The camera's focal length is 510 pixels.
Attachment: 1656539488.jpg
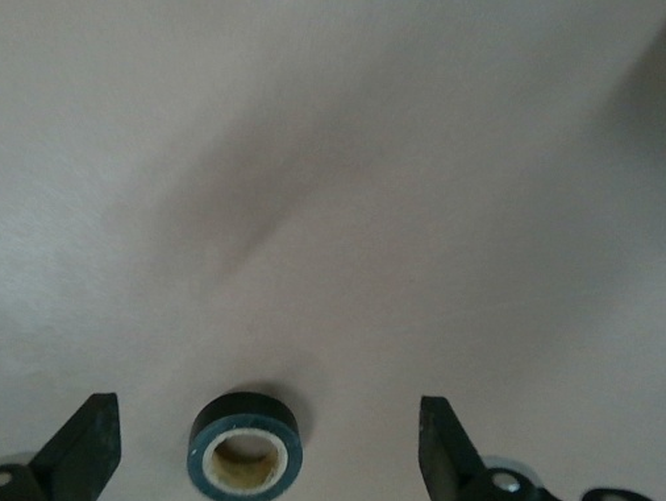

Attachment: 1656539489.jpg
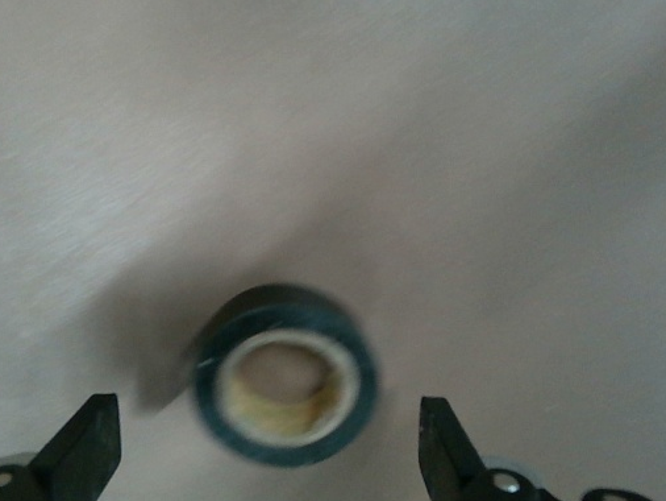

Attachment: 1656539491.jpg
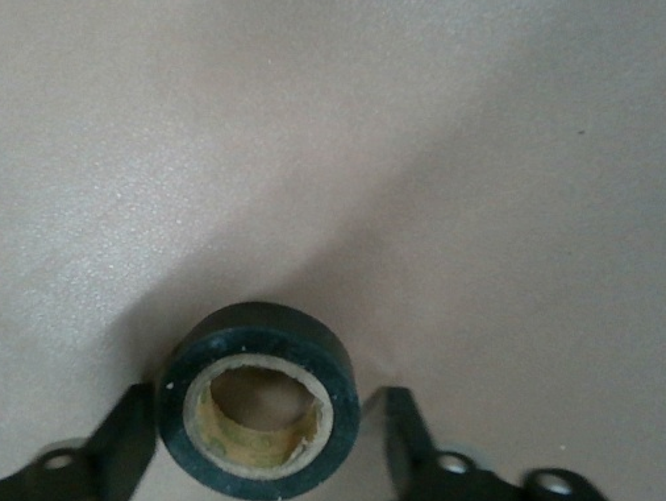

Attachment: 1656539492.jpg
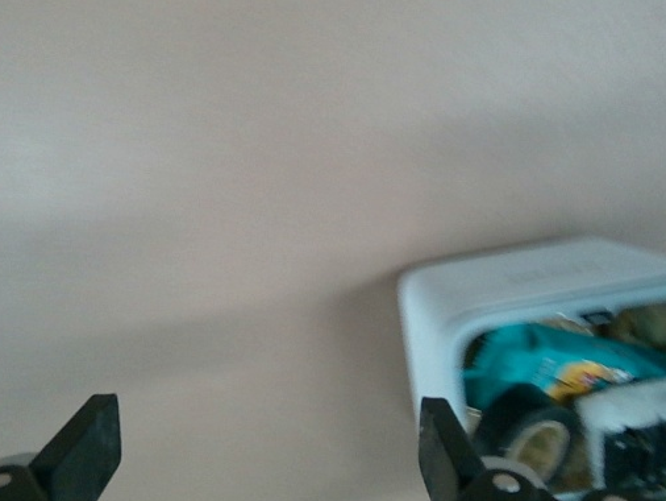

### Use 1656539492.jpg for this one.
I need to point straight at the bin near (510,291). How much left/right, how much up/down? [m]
0.113 m to the right and 0.028 m up

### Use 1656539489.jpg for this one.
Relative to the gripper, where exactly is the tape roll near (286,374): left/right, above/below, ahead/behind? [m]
0.006 m to the right, 0.019 m up and 0.003 m back

